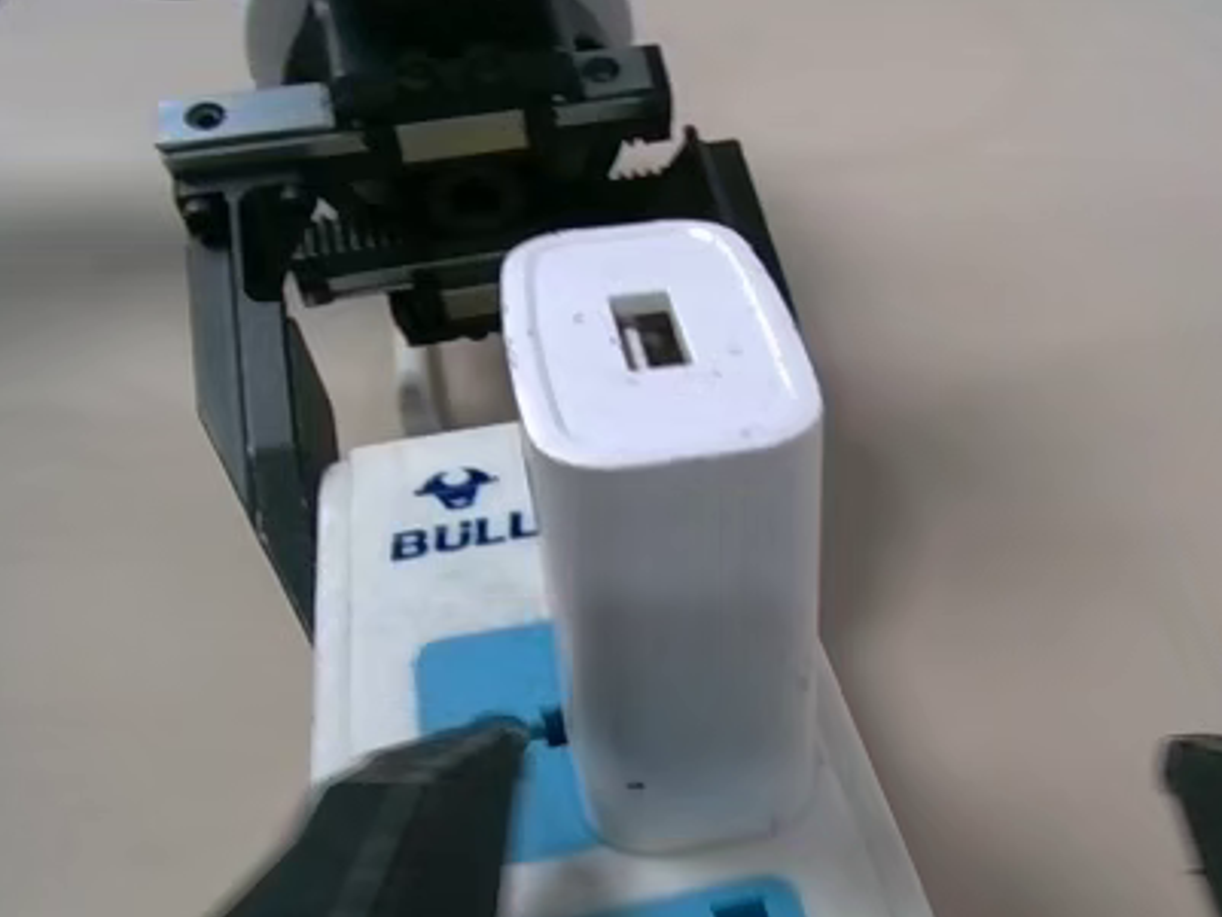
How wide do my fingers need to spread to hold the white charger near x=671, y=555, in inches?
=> Approx. 0.9 in
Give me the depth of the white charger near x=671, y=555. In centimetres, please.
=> Approx. 9.9 cm
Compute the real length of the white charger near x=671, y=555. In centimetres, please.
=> Approx. 6.2 cm
